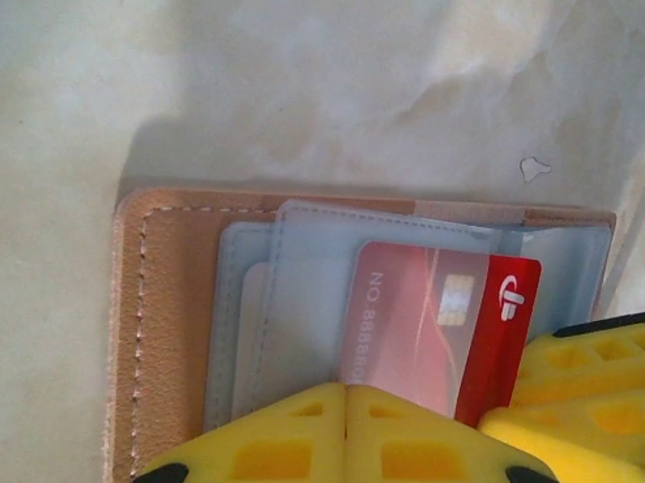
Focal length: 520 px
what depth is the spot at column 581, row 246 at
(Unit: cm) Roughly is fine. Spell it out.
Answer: fifteen centimetres
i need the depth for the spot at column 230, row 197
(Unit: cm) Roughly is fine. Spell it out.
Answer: eight centimetres
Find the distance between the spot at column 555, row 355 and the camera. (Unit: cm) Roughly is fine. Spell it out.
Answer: fourteen centimetres
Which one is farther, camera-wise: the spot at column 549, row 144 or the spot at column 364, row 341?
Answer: the spot at column 549, row 144
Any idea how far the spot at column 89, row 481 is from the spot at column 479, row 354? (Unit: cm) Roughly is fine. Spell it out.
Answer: eight centimetres
